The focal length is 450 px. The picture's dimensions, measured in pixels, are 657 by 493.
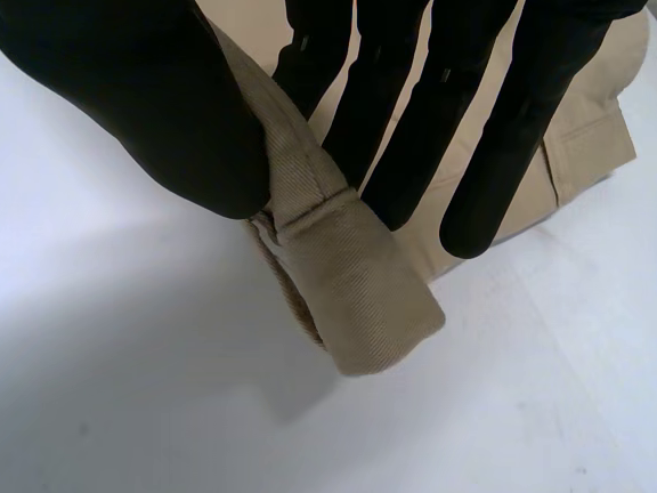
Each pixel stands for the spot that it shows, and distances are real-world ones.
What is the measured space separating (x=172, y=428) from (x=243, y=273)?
0.212ft

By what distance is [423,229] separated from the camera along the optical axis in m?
0.24

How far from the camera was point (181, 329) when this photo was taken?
16.9 cm

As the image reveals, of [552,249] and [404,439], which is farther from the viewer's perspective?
[552,249]

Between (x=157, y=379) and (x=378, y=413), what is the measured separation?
0.294 ft

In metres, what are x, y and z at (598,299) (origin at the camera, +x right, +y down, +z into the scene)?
(0.172, 0.034, 0.284)

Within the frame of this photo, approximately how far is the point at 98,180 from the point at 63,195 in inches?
0.57

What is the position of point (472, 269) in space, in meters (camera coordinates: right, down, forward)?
(0.080, 0.013, 0.248)

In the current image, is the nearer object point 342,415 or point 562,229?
point 342,415

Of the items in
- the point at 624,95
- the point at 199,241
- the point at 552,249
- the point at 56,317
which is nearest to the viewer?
the point at 56,317

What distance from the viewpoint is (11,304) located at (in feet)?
0.49

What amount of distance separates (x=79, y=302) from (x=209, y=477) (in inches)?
2.98

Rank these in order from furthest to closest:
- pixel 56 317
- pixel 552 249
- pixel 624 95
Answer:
pixel 624 95 → pixel 552 249 → pixel 56 317

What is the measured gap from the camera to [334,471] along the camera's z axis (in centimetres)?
17.1

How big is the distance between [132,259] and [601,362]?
0.26 m

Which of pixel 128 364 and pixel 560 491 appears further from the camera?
pixel 560 491

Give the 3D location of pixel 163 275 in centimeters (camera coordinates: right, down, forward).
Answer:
(-6.4, 1.1, 17.5)

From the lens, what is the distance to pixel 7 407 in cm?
13.7

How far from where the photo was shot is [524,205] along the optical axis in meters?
0.28

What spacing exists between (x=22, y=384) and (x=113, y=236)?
0.06 metres

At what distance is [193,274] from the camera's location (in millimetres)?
180

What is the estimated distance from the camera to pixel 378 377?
19.6 centimetres

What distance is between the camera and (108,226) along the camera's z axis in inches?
6.85
